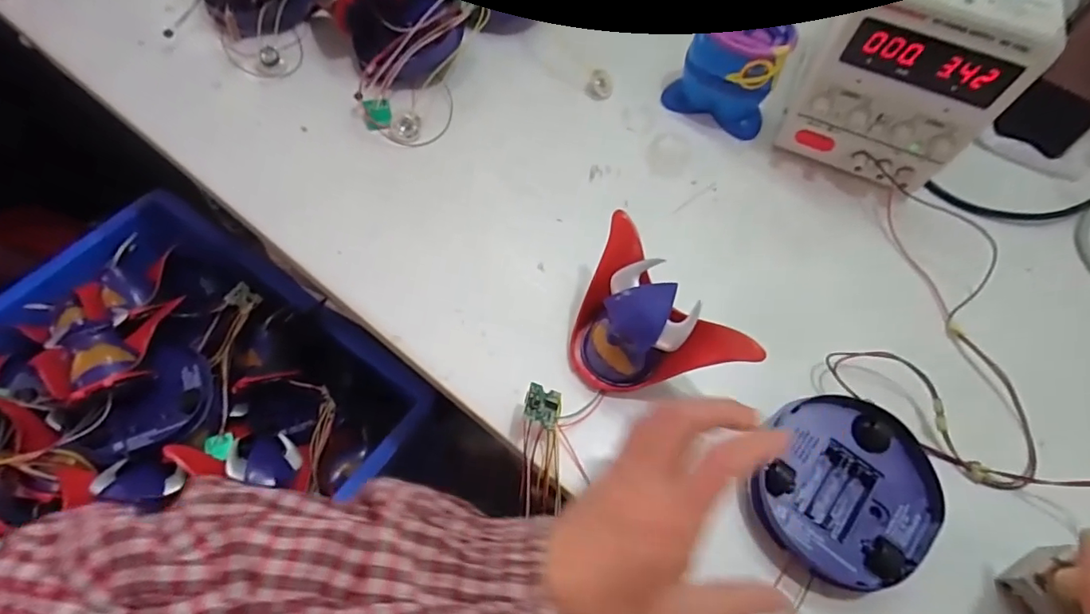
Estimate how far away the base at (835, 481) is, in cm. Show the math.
Edge pixels: (847, 395), (847, 589)
Actual span ≈ 12.2 cm
Apparent span = 589 - 395 = 194 px
Focal length ≈ 530 px
Distance = focal length × actual span / apparent span = 530 × 12.2 / 194 = 33.3 cm
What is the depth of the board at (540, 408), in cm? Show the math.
Edge pixels: (524, 399), (560, 413)
Actual span ≈ 2.4 cm
Apparent span = √((560 - 524)² + (413 - 399)²) = 39 px
Distance = focal length × actual span / apparent span = 530 × 2.4 / 39 = 32.6 cm
